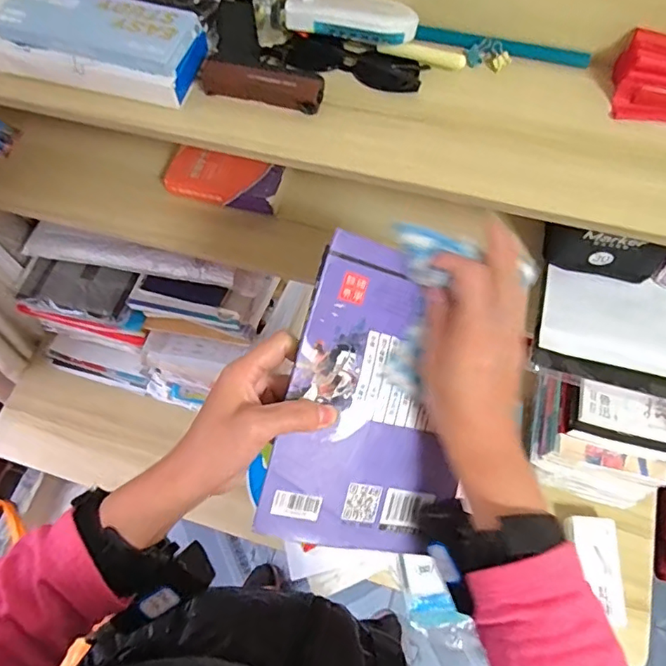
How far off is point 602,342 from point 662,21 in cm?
30.9

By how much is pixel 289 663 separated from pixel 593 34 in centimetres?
59.9

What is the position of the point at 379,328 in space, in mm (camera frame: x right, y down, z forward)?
(33, -3, 371)

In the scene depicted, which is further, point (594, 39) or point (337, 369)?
point (594, 39)

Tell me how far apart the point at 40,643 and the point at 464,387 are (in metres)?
0.308

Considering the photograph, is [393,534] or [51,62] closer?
[393,534]

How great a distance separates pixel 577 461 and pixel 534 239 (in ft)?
1.426

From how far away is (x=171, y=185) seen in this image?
0.686 meters

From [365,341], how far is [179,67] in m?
0.312

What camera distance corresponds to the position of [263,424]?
337mm

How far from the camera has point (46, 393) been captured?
3.424 ft

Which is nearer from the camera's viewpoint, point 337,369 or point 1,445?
point 337,369

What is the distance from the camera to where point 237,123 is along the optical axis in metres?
0.490

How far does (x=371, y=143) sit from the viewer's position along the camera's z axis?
1.537ft

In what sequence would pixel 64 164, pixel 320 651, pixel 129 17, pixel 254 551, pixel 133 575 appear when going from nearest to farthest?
pixel 133 575
pixel 320 651
pixel 129 17
pixel 64 164
pixel 254 551

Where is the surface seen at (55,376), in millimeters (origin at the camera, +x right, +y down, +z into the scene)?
(-545, 85, 1045)

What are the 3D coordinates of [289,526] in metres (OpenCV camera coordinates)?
(-0.030, 0.132, 0.362)

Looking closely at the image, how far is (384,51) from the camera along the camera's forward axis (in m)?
0.501

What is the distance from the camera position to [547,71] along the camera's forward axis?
49.9 cm

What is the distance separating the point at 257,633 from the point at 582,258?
51.3 cm

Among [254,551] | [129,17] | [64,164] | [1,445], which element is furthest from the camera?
[254,551]

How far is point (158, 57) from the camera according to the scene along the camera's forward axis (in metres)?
0.460

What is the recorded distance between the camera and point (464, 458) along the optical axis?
1.100 feet
